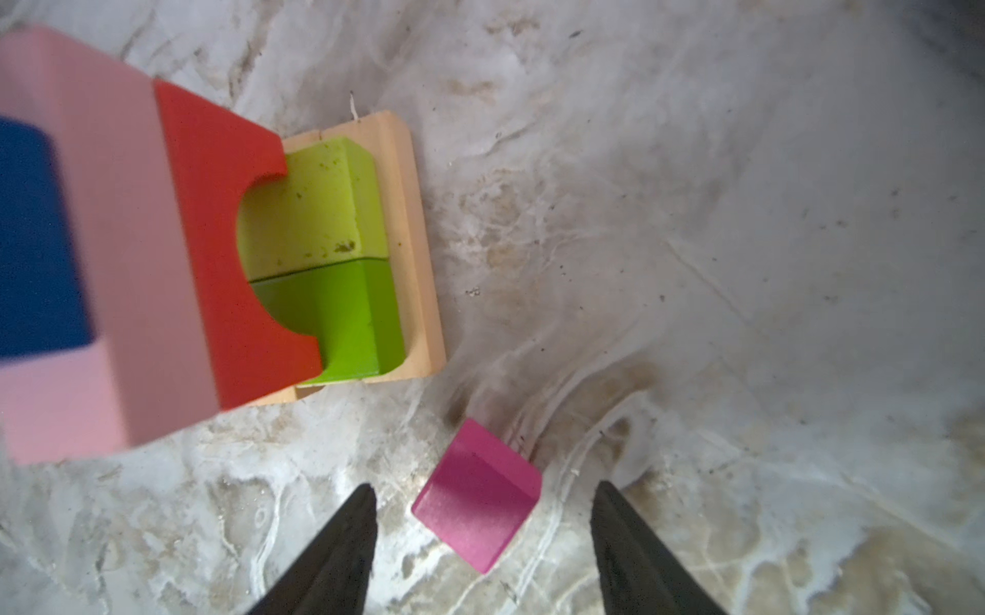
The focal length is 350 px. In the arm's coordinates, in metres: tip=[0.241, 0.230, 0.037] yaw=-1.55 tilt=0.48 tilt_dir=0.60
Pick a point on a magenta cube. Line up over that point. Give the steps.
Magenta cube: at (480, 494)
Going straight down, the gripper lands at: (489, 484)
Gap right in the image ≈ -0.003 m
Gap up in the image ≈ -0.004 m
Image right, in the arm's axes = (cos(yaw), sin(yaw)) = (cos(-1.55), sin(-1.55)) = (0.021, -1.000)
Image up, in the arm's axes = (-sin(yaw), cos(yaw)) = (1.000, 0.021)
Move = gap right × image right + gap up × image up = -0.003 × (0.021, -1.000) + (-0.004) × (1.000, 0.021) = (-0.004, 0.003) m
Goal = tip + move = (0.241, 0.230) + (-0.004, 0.003) = (0.237, 0.233) m
Distance to move = √((-0.004)² + 0.003²) = 0.005 m
Lined up before the move (within 0.02 m)? 0.005 < 0.02, so yes
